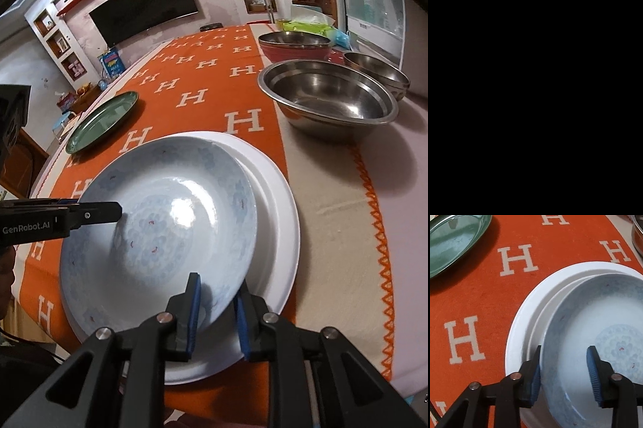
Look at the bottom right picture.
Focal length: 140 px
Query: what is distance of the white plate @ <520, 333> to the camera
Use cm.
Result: ~12.6 cm
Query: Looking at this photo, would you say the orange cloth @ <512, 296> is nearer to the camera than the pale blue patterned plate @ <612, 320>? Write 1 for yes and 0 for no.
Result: 0
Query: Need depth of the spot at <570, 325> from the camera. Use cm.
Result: ~12.2 cm
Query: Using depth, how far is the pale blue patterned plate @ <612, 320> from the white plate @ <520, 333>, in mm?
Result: ~91 mm
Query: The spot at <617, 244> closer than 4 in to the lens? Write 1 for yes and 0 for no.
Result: 0
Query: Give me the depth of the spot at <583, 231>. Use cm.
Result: ~19.1 cm
